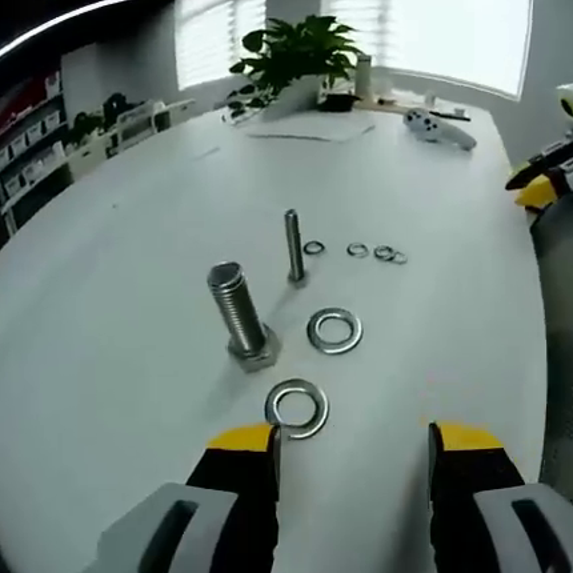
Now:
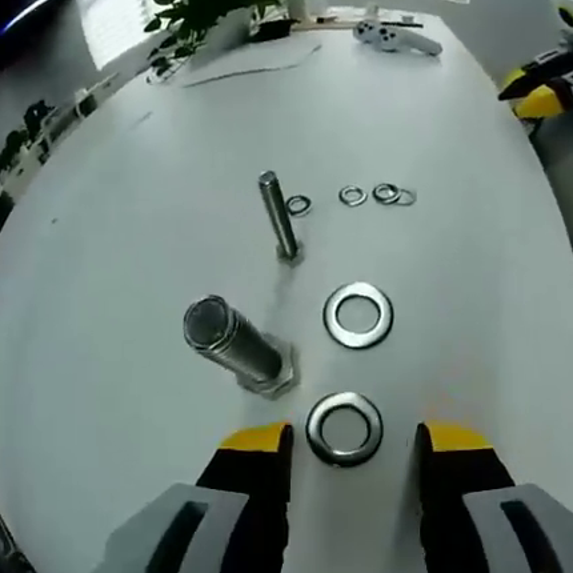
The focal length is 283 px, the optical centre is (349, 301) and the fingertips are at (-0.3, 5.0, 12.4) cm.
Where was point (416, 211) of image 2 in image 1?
[406, 269]
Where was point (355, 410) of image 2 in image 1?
[309, 395]
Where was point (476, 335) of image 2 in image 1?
[430, 365]
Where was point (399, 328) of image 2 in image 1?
[366, 346]
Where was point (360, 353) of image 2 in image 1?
[329, 356]
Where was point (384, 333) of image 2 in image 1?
[351, 347]
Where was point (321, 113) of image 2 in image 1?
[355, 184]
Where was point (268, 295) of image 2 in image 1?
[270, 305]
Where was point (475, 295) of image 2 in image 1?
[438, 336]
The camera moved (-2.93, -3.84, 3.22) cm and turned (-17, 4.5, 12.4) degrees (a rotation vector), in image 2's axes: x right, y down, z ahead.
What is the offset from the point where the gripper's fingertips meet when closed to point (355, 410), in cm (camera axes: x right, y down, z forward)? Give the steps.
Same point in image 1: (309, 395)
Lens distortion: small
With the camera's turn undone = (309, 395) rotated by (17, -4.5, -12.4) degrees = (300, 317)
Parallax in y = 317 - 410 = -93 px
Pixels from centre = 317 - 301 = 16 px
Depth = (focal length · move down - pixels from centre · move ahead) / parallax = (283 · (-3.84) - 16 · 3.22) / (-93) = (-1086.72 - 51.52) / (-93) = -1138.24 / (-93) = 12.2 cm
Right of the camera ≈ 0.3 cm
Down from the camera ≈ 5.0 cm
From the fingertips = (right, down, depth) - fingertips = (0.3, 5.0, 12.2) - (-0.3, 5.0, 12.4) = (0.6, 0.0, -0.2) cm
Is that point where the fingertips would close? yes
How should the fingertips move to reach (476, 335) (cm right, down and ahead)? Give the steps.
Same point in image 1: (430, 365)
Lens distortion: small
With the camera's turn undone = (430, 365) rotated by (17, -4.5, -12.4) degrees = (408, 264)
Parallax in y = 264 - 335 = -71 px
Pixels from centre = 264 - 301 = -37 px
Depth = (focal length · move down - pixels from centre · move ahead) / parallax = (283 · (-3.84) - (-37) · 3.22) / (-71) = (-1086.72 - (-119.14)) / (-71) = -967.58 / (-71) = 13.6 cm
Right of the camera ≈ 6.7 cm
Down from the camera ≈ 1.8 cm
From the fingertips = (right, down, depth) - fingertips = (6.7, 1.8, 13.6) - (-0.3, 5.0, 12.4) = (7.0, -3.2, 1.2) cm
Is that point where the fingertips would close? no
